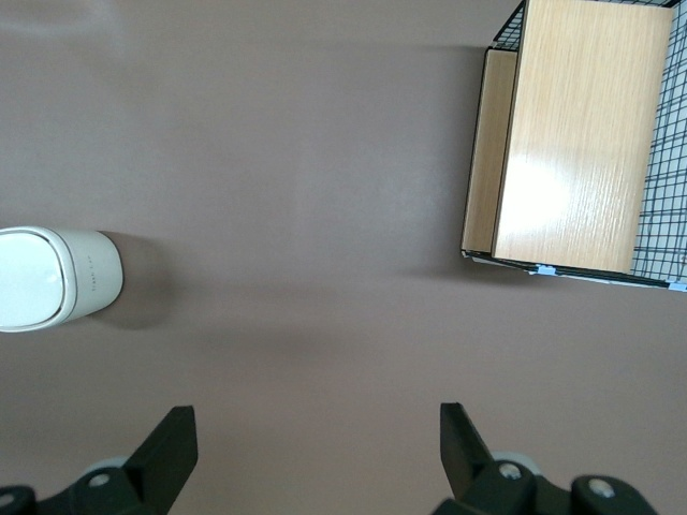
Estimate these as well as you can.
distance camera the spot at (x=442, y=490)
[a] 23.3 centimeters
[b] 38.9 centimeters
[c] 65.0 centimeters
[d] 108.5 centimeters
c

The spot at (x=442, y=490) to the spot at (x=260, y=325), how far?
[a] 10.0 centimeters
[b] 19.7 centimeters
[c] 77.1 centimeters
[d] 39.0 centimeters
d

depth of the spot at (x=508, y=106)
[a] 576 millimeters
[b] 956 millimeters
a

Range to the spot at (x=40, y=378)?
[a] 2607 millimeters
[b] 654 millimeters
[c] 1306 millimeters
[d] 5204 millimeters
b

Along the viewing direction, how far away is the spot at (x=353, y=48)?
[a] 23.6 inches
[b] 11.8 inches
a

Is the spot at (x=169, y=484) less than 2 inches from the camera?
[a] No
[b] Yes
a

